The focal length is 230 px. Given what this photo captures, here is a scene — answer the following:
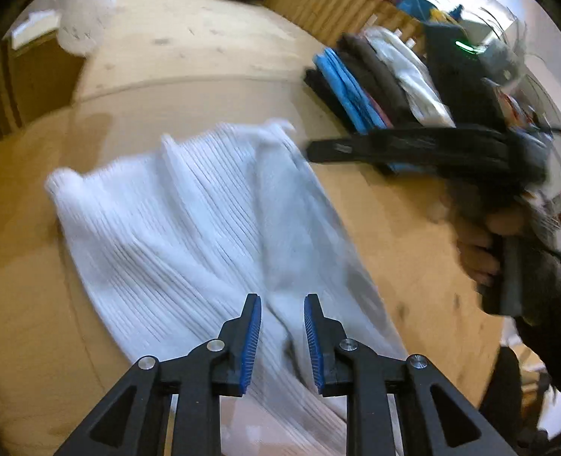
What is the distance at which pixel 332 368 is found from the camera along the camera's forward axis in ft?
0.232

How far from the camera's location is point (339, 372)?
69 millimetres

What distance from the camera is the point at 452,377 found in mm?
234

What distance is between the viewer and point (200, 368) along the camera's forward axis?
0.067 m

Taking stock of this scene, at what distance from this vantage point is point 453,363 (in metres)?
0.246
